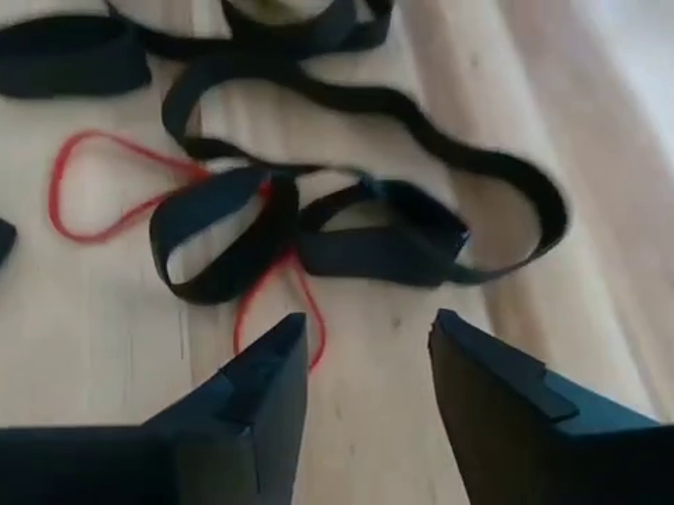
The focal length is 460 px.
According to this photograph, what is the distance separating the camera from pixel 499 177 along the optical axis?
16.8cm

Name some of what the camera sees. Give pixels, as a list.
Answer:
- red band (106, 184)

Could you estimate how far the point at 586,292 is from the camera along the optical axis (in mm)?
156

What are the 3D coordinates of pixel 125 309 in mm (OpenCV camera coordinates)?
(-69, 18, 147)

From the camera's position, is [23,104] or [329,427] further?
[23,104]

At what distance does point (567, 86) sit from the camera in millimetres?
187

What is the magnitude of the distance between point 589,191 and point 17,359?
204 mm

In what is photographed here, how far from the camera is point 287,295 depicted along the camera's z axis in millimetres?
151

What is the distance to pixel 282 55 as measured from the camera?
0.576 feet

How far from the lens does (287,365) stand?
0.246 ft

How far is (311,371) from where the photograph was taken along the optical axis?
0.143 m

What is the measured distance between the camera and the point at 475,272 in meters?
0.149

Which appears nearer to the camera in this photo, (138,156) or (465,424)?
(465,424)

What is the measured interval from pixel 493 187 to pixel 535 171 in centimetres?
1.5

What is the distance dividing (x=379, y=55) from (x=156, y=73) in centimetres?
9.0

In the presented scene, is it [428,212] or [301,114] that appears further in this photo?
[301,114]

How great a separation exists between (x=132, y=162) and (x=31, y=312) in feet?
0.201

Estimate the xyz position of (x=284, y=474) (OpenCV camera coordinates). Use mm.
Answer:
(-9, 37, 76)
